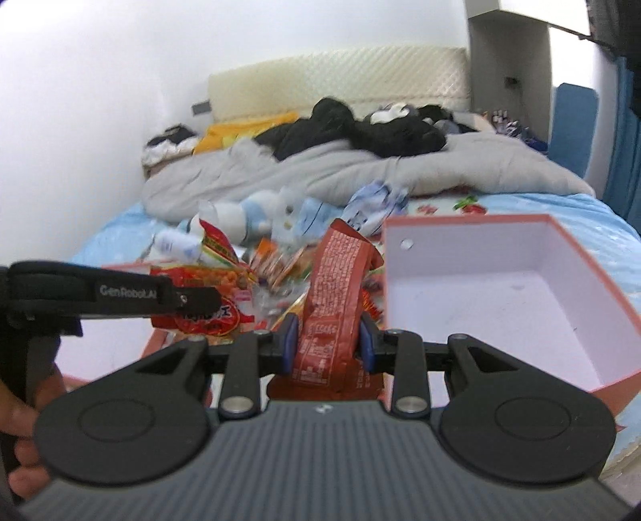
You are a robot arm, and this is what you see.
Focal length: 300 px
[request] What's the depth to the surface at 315,202?
[reply] 69.4 cm
[request] Compare the surface at 188,178 with the surface at 131,75: which one is closer to the camera?
[reply] the surface at 188,178
[request] How far away does the surface at 383,370 sit from the point where this was shot?
[reply] 9.4 cm
[request] How far from the camera would you say the surface at 417,18 is?
[reply] 151.6 cm
[request] Which of these two is further from the camera: the surface at 71,247, the surface at 534,142?
[reply] the surface at 534,142
[request] Tell me how far it is between the surface at 131,75 and the surface at 315,202.
[reply] 198.2 cm
